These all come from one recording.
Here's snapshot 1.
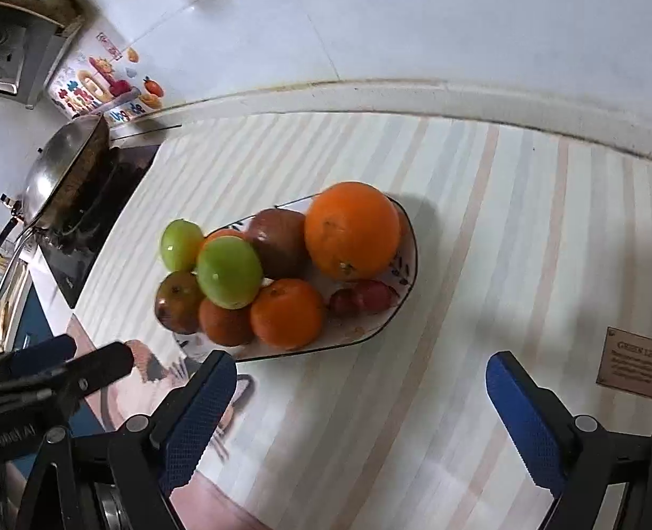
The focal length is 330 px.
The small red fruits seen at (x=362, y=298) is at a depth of 0.26 m.
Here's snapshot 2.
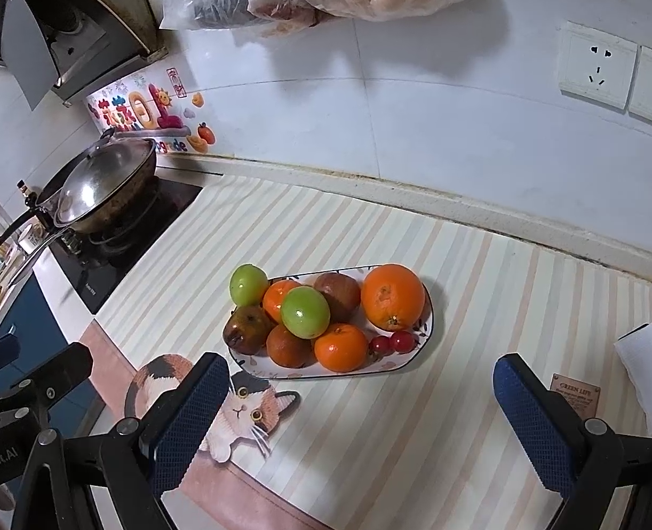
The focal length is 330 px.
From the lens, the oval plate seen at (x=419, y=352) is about 0.37 m away.
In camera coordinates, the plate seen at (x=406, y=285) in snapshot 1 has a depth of 0.26 m.
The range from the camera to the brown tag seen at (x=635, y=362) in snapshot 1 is 0.17 m.
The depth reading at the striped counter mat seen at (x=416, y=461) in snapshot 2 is 0.31 m.
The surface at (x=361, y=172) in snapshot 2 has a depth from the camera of 0.57 m.
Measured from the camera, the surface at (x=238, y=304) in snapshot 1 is 0.26 m away.
